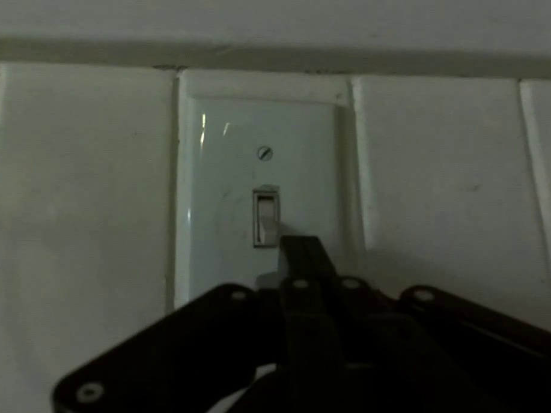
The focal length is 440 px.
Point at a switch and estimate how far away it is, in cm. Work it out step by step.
Position in the image: (268, 224)
Endpoints: (265, 185), (267, 248)
Span in the image = sqrt((267 - 265)^2 + (248 - 185)^2) = 63 px
Physical span ≈ 2.7 cm
Distance = focal length * physical span / span in the image = 440 * 2.7 / 63 = 18.9 cm
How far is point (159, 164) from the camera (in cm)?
19.6
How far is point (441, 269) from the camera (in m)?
0.194
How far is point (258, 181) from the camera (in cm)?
19.4
